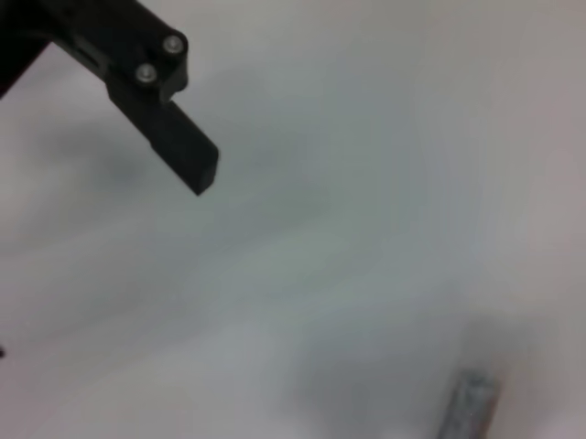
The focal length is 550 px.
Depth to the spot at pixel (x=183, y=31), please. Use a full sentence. The spot at pixel (x=183, y=31) is at a depth of 24.5 centimetres.
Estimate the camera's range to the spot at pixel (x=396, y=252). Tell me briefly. The depth of the spot at pixel (x=396, y=252) is 21.1 centimetres.
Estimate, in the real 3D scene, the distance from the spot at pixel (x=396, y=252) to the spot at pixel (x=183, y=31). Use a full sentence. The segment joining the spot at pixel (x=396, y=252) and the spot at pixel (x=183, y=31) has a length of 13.4 centimetres.
